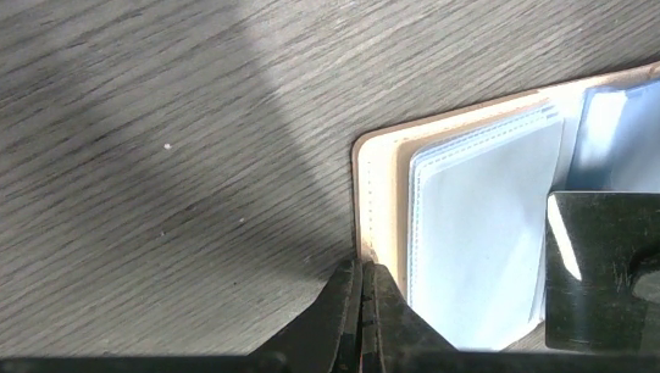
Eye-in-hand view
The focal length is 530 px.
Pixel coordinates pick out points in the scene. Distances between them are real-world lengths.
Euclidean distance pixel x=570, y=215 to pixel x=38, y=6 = 0.15 m
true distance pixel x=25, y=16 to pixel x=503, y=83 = 0.11 m
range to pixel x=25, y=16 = 0.09 m
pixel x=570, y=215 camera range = 0.17 m
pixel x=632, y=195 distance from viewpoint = 0.16 m
